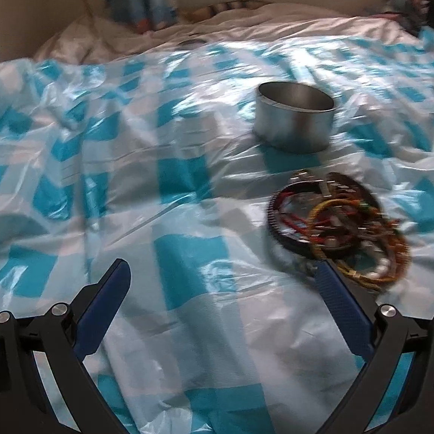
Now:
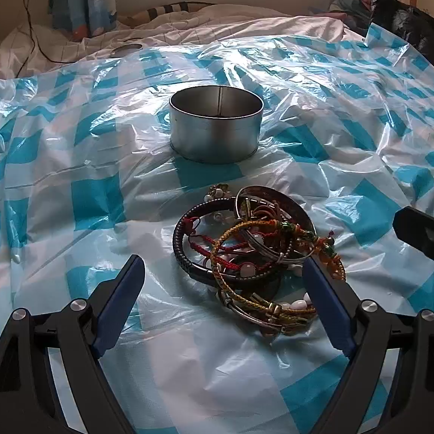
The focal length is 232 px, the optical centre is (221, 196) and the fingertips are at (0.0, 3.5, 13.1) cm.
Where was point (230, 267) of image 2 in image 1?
[316, 240]
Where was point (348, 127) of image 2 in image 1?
[409, 128]
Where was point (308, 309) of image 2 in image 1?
[381, 279]
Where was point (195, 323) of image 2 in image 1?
[285, 287]
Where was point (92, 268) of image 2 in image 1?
[183, 236]
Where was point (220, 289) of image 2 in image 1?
[309, 257]
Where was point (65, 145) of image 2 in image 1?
[147, 127]
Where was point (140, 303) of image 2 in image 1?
[233, 268]
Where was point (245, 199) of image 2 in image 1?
[327, 183]
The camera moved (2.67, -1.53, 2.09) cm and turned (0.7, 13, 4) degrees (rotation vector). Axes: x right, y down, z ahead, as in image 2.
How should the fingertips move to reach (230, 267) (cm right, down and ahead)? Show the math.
In image 1: (316, 240)
Lens distortion: too large to triangulate
Depth by eye ≈ 14.1 cm
Right of the camera = (x − centre x) × depth / focal length = (230 − 221) × 14.1 / 232 = 0.5 cm
Down from the camera = (y − centre y) × depth / focal length = (267 − 196) × 14.1 / 232 = 4.3 cm
From the fingertips = (right, down, depth) − fingertips = (0.5, 4.3, 14.1) − (0.0, 3.5, 13.1) = (0.5, 0.8, 1.0) cm
Between the fingers? maybe
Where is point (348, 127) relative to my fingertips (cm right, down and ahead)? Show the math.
In image 1: (409, 128)
Lens distortion: too large to triangulate
Depth by eye ≈ 26.9 cm
Right of the camera ≈ 17.1 cm
Down from the camera ≈ -9.3 cm
From the fingertips = (right, down, depth) − fingertips = (17.1, -9.3, 26.9) − (0.0, 3.5, 13.1) = (17.1, -12.8, 13.8) cm
Between the fingers? no
